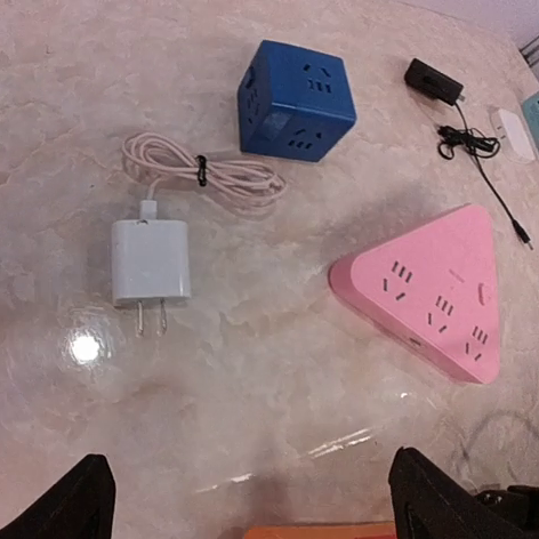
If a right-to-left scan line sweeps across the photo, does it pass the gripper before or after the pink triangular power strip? after
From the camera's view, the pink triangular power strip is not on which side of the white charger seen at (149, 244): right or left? left
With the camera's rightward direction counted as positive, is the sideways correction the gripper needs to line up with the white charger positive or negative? negative
